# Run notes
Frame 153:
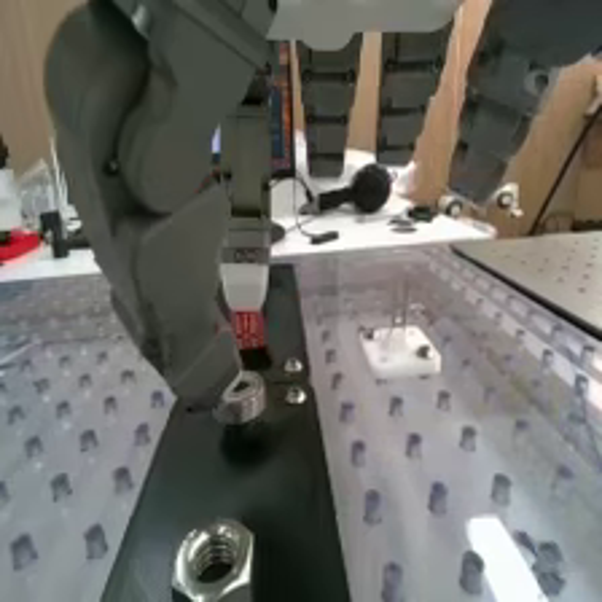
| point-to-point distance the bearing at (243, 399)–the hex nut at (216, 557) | 5.5 cm |
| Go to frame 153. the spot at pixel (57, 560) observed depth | 12.0 cm |
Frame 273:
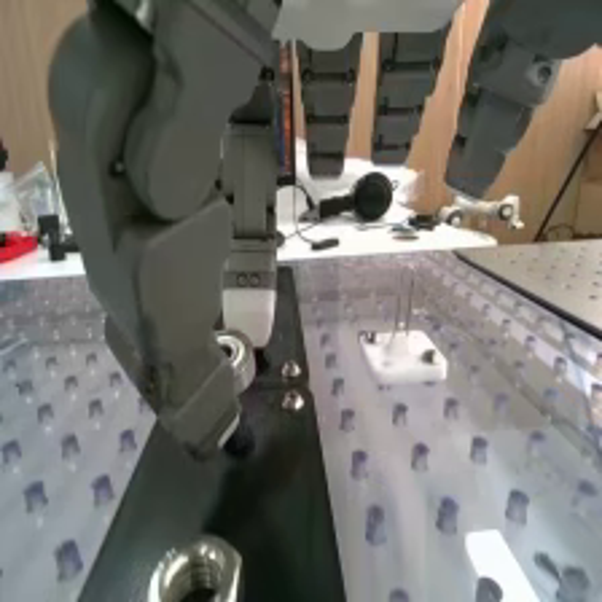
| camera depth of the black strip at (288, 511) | 11.4 cm |
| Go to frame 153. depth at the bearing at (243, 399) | 14.5 cm |
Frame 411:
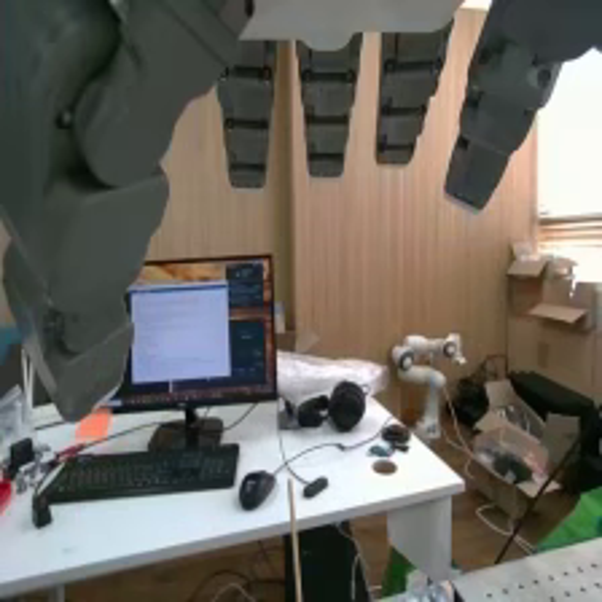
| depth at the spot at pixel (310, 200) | 251.2 cm |
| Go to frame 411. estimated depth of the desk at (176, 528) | 72.3 cm |
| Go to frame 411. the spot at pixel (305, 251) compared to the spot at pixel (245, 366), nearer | the spot at pixel (245, 366) |
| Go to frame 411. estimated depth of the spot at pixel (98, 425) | 97.3 cm |
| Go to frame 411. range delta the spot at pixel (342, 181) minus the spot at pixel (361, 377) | 137.2 cm |
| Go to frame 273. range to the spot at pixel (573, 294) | 28.7 cm |
